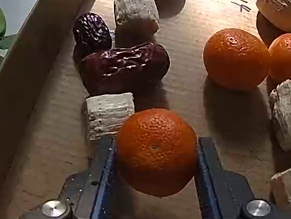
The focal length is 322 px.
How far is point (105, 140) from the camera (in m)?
0.11
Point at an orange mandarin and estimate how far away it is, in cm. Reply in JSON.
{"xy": [156, 151], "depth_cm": 10.4}
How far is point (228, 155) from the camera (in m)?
0.15
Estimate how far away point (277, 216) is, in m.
0.07
